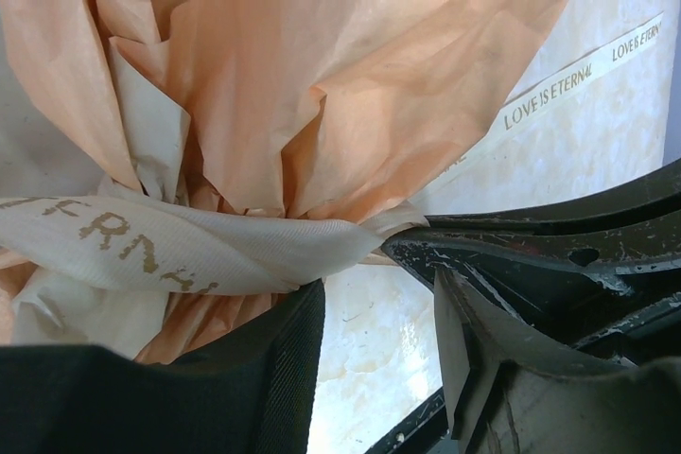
Q: Looking at this frame, how far are the fingertips from the wrapping paper @ (255, 109) in millimetres?
A: 74 millimeters
